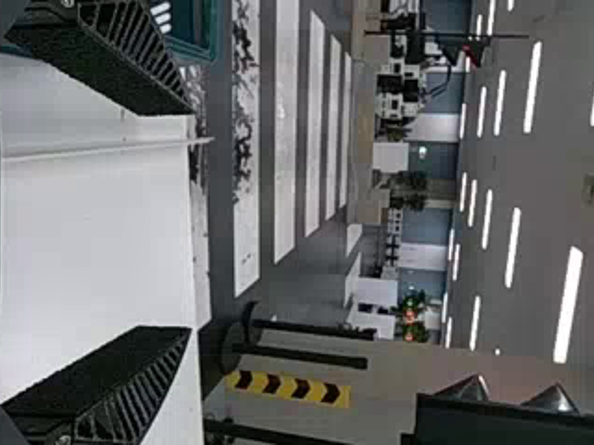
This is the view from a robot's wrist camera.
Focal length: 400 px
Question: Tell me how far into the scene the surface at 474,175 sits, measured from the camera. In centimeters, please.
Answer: Looks like 1030.8 cm.

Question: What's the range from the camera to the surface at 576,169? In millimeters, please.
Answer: The surface at 576,169 sits about 3823 mm away.

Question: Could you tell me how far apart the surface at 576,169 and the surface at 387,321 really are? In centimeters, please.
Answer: Around 465.4 cm.

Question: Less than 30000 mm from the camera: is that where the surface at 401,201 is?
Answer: Yes.

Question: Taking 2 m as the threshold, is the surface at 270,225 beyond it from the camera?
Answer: Yes.

